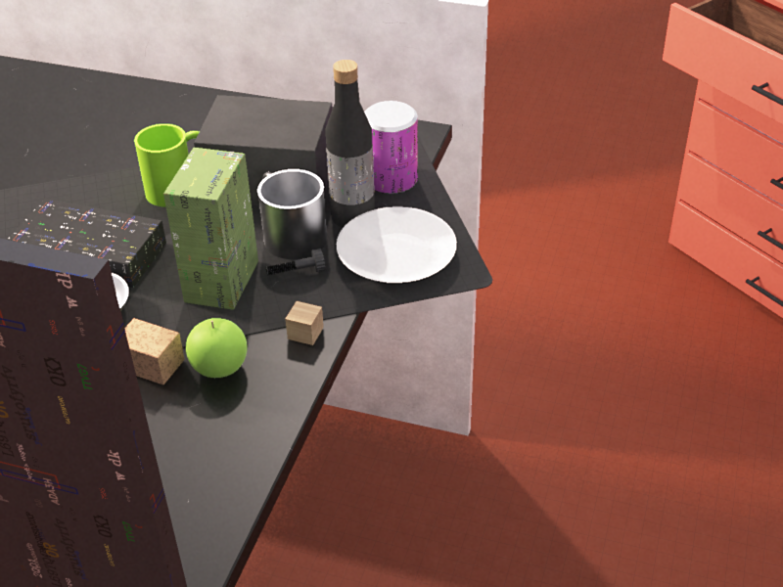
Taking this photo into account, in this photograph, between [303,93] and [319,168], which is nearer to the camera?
[319,168]

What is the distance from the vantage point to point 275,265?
1425 millimetres

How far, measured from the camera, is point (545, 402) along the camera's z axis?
2447 millimetres

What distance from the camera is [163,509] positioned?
0.89 metres

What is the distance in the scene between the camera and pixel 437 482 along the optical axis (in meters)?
2.29

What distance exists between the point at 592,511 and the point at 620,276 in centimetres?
72.9

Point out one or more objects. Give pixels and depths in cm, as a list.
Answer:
- box (95,236): 144.6 cm

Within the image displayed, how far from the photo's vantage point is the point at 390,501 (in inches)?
88.74

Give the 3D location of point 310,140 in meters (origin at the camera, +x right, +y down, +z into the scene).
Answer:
(-0.107, -0.204, 1.496)

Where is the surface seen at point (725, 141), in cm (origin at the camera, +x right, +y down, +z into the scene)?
(75.4, -34.3, 253.6)

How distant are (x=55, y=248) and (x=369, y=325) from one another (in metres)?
0.92

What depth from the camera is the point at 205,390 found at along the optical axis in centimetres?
129.3

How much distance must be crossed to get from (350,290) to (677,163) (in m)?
1.92

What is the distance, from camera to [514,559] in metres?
2.15

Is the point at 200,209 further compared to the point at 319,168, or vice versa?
the point at 319,168

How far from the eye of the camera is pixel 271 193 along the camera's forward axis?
147.8cm

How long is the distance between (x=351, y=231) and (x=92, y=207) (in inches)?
13.63

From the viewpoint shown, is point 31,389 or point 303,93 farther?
point 303,93
